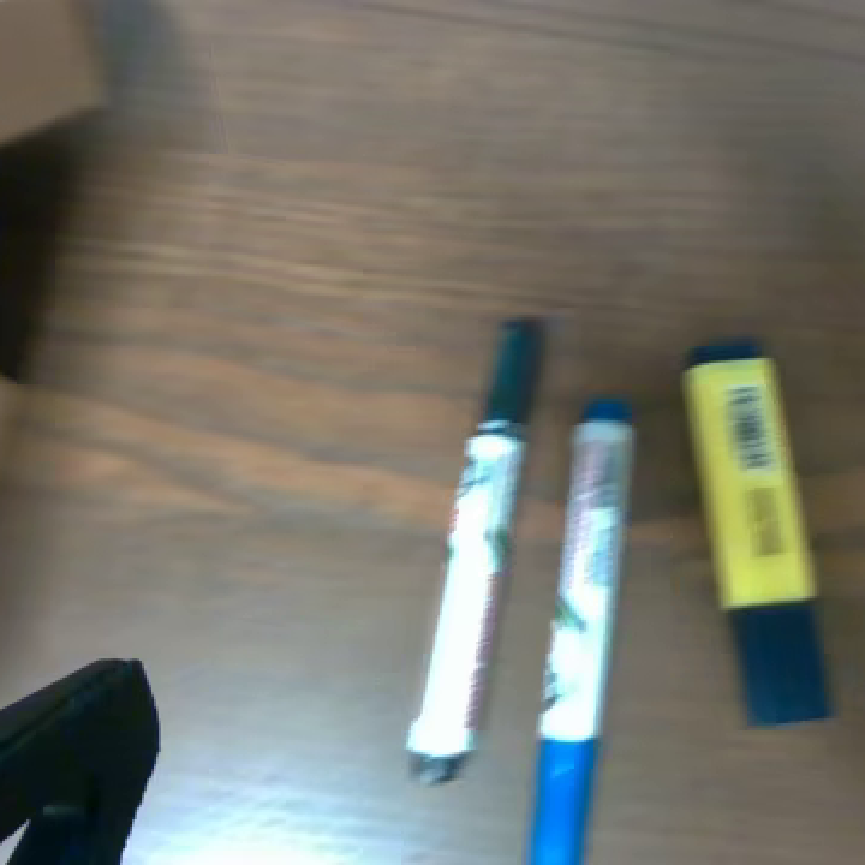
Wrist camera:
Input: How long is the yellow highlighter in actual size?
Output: 0.113 m
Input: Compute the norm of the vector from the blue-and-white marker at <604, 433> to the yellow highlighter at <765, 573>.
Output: 0.062 m
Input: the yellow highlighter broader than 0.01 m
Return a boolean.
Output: true
